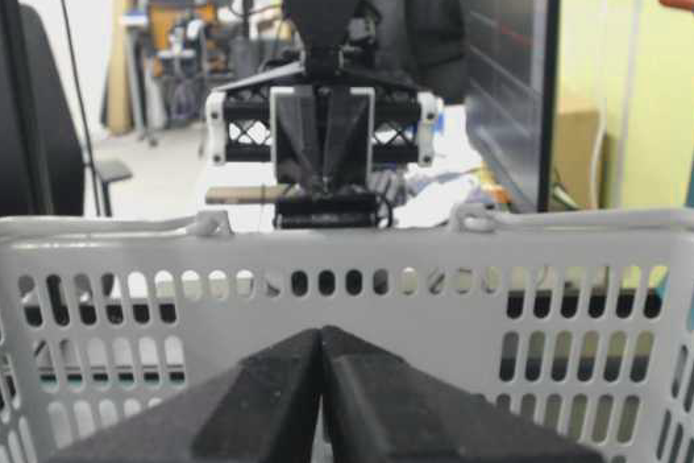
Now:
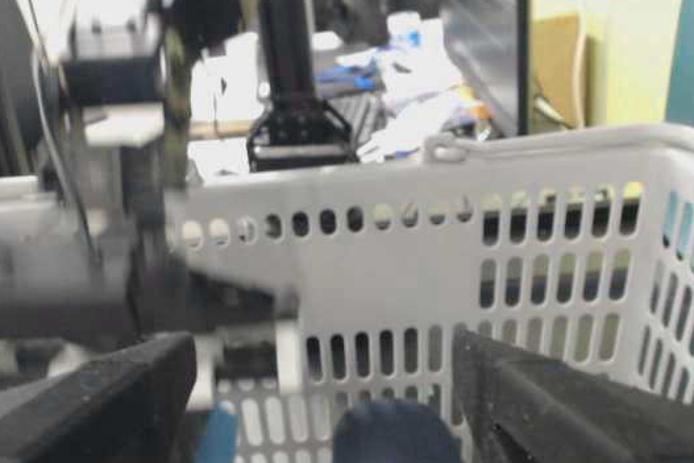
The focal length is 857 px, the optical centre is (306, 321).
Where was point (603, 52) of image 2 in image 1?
[621, 148]
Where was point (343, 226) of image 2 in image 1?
[368, 288]
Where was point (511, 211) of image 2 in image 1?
[536, 285]
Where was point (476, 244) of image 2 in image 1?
[499, 316]
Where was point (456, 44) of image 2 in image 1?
[479, 129]
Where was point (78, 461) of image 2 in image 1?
on the gripper
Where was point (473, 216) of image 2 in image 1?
[498, 288]
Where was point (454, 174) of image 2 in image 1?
[483, 244]
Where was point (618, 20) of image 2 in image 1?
[637, 119]
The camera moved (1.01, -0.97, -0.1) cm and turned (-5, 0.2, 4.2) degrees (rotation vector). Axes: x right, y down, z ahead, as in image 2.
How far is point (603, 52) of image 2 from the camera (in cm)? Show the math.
Match in image 1: (621, 148)
Lens distortion: small
Corrected for the turn = (621, 148) rotated by (5, -0.2, -4.2) degrees = (608, 46)
Parallax in y = 46 − 52 = -6 px, too small to triangulate
Estimated depth ≈ 165.1 cm
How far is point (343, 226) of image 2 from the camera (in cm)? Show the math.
Match in image 1: (368, 288)
Lens distortion: small
Corrected for the turn = (368, 288) rotated by (5, -0.2, -4.2) degrees = (360, 208)
Parallax in y = 208 − 226 = -18 px
Pixels from centre = 208 − 321 = -113 px
Depth = (focal length × move down − pixels from centre × move ahead) ÷ parallax = (857 × (-0.97) − (-113) × (-0.1)) ÷ (-18) = (-831.29 − 11.3) ÷ (-18) = -842.59 ÷ (-18) = 46.8 cm
